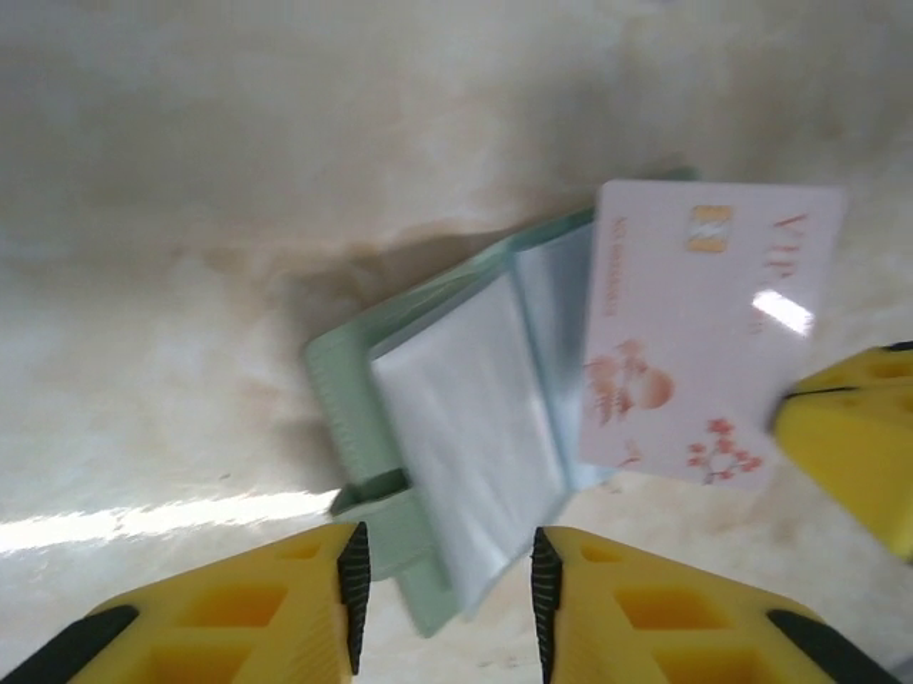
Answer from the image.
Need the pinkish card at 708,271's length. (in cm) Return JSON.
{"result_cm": 8.3}

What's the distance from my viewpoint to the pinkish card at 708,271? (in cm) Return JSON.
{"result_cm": 14.3}

